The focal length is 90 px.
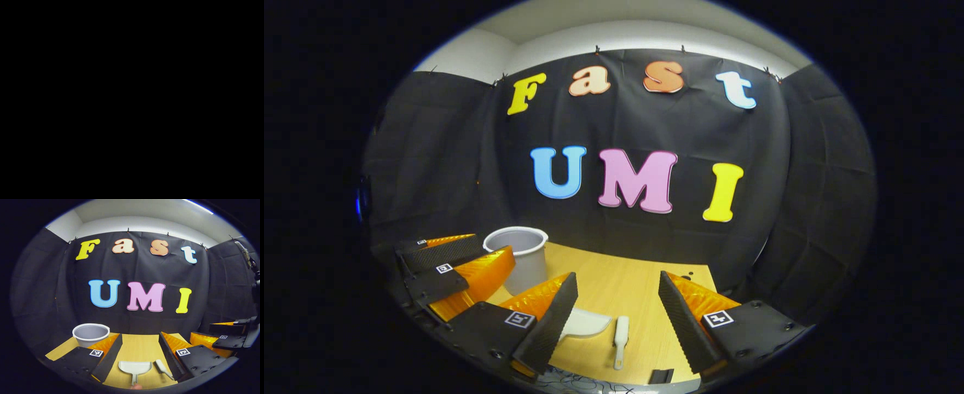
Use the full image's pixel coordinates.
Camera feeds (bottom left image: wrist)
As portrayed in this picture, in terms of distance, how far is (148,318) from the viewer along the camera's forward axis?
640mm

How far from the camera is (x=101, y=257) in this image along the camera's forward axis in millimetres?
611

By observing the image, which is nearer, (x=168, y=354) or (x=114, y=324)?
(x=168, y=354)

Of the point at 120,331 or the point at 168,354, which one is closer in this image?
the point at 168,354

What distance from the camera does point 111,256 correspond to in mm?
603

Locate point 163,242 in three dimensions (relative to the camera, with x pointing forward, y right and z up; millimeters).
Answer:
(550, 264, 509)

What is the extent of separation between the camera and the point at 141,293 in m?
0.620

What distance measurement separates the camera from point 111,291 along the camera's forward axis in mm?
632

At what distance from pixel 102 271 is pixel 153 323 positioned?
0.616 metres

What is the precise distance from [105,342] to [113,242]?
30.06 inches

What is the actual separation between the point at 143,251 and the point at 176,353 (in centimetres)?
69.5

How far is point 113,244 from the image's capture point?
587 millimetres

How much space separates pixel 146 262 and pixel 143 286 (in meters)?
0.213

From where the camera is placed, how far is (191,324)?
611 millimetres

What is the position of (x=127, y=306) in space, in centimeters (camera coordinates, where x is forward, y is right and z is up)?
(64.3, -2.4, -8.6)

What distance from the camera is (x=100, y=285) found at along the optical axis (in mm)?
636
